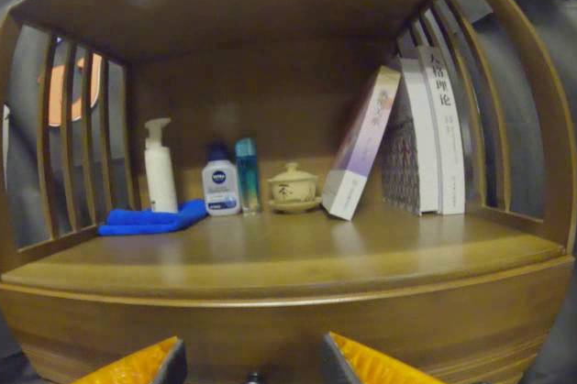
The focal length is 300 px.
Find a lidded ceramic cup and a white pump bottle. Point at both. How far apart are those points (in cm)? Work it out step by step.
Lidded ceramic cup: pixel (293, 188), depth ≈ 43.3 cm
White pump bottle: pixel (159, 169), depth ≈ 46.0 cm
Difference across the image ≈ 21.4 cm
Depth difference = 46.0 − 43.3 = 2.7 cm
Distance = √(difference across the image² + depth difference²) = √(21.4² + 2.7²) = 21.6 cm
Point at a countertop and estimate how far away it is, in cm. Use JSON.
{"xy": [288, 255], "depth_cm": 24.5}
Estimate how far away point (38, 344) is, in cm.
21.8
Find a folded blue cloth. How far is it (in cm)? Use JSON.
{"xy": [150, 220], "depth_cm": 40.4}
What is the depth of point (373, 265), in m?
0.197
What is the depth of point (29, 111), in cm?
81.2
